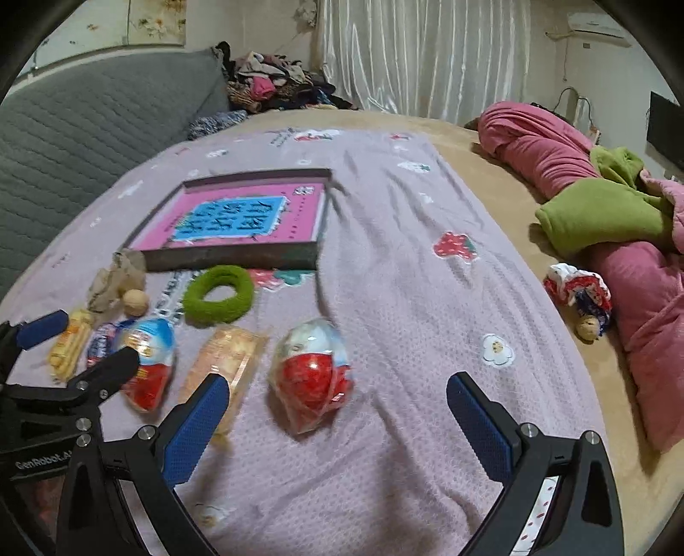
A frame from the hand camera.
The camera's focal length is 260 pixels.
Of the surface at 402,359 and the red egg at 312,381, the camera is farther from the surface at 402,359.
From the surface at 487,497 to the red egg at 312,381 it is 0.141 meters.
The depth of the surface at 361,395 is 0.176 meters.
